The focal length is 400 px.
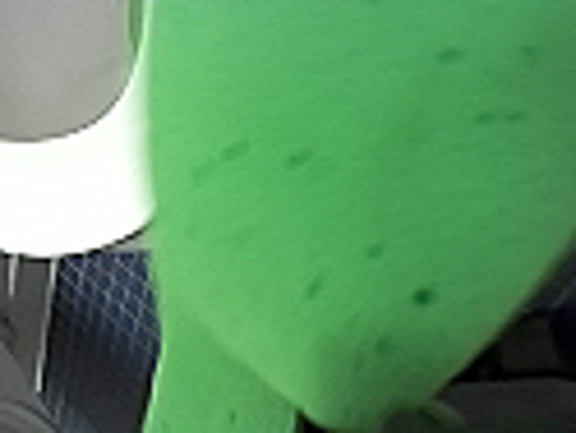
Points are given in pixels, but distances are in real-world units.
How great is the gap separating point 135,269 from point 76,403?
0.56m

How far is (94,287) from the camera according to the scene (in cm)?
98.6

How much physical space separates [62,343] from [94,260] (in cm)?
34.1

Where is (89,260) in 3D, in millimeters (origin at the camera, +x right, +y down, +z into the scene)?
(-487, 108, 970)

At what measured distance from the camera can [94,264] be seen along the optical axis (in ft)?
3.18

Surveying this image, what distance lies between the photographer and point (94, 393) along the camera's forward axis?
1074mm

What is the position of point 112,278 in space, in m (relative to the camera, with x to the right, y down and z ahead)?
(-0.417, 0.148, 0.941)

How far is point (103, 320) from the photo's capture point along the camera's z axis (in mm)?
991

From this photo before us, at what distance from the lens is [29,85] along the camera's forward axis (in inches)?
17.71

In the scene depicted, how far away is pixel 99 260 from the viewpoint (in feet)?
3.13

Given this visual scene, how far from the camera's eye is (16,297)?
1.01 metres

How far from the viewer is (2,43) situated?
1.415 feet

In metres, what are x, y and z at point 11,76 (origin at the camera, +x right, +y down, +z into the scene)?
(-0.309, -0.157, 0.438)

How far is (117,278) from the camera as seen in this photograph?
0.93 meters
